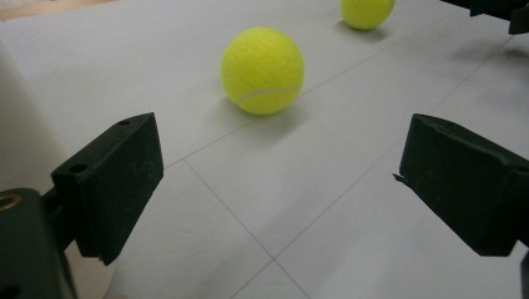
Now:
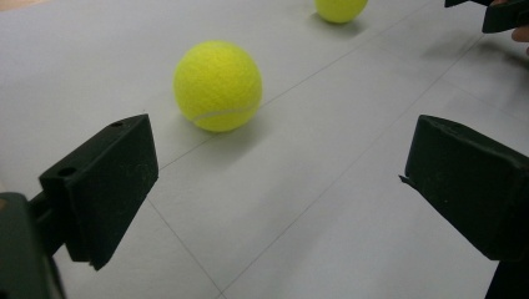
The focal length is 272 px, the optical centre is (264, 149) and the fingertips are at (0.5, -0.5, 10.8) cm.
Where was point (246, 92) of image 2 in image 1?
[292, 73]
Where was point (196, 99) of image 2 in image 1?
[246, 76]
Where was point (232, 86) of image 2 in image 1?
[281, 65]
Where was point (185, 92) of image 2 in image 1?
[235, 71]
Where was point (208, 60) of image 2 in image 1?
[259, 41]
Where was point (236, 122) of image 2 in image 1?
[279, 105]
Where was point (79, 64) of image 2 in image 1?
[126, 55]
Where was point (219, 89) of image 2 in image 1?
[269, 67]
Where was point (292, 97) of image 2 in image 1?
[326, 90]
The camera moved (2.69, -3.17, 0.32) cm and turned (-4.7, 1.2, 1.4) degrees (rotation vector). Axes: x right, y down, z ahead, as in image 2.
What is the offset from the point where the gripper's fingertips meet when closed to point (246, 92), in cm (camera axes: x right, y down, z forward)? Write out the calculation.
Match in image 1: (292, 73)
Lens distortion: small
Corrected for the turn = (292, 73) rotated by (4.7, -1.2, -1.4) degrees = (285, 48)
Disparity in y = 48 − 92 = -44 px
Pixels from centre = 48 − 149 = -101 px
Depth = (focal length × move down − pixels from centre × move ahead) ÷ disparity = (272 × (-3.17) − (-101) × 0.32) ÷ (-44) = (-862.24 − (-32.32)) ÷ (-44) = -829.92 ÷ (-44) = 18.9 cm
Right of the camera = (x − centre x) × depth ÷ focal length = (246 − 264) × 18.9 ÷ 272 = -1.3 cm
Down from the camera = (y − centre y) × depth ÷ focal length = (92 − 149) × 18.9 ÷ 272 = -4.0 cm
From the fingertips = (right, down, depth) − fingertips = (-1.3, -4.0, 18.9) − (0.5, -0.5, 10.8) = (-1.8, -3.5, 8.1) cm
Would closing now pinch that exact spot? no
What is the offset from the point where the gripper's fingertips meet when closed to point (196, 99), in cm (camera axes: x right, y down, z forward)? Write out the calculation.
Match in image 1: (246, 76)
Lens distortion: small
Corrected for the turn = (246, 76) rotated by (4.7, -1.2, -1.4) degrees = (238, 52)
Disparity in y = 52 − 99 = -47 px
Pixels from centre = 52 − 149 = -97 px
Depth = (focal length × move down − pixels from centre × move ahead) ÷ disparity = (272 × (-3.17) − (-97) × 0.32) ÷ (-47) = (-862.24 − (-31.04)) ÷ (-47) = -831.2 ÷ (-47) = 17.7 cm
Right of the camera = (x − centre x) × depth ÷ focal length = (196 − 264) × 17.7 ÷ 272 = -4.4 cm
Down from the camera = (y − centre y) × depth ÷ focal length = (99 − 149) × 17.7 ÷ 272 = -3.3 cm
From the fingertips = (right, down, depth) − fingertips = (-4.4, -3.3, 17.7) − (0.5, -0.5, 10.8) = (-4.9, -2.8, 6.9) cm
Would closing now pinch that exact spot? no
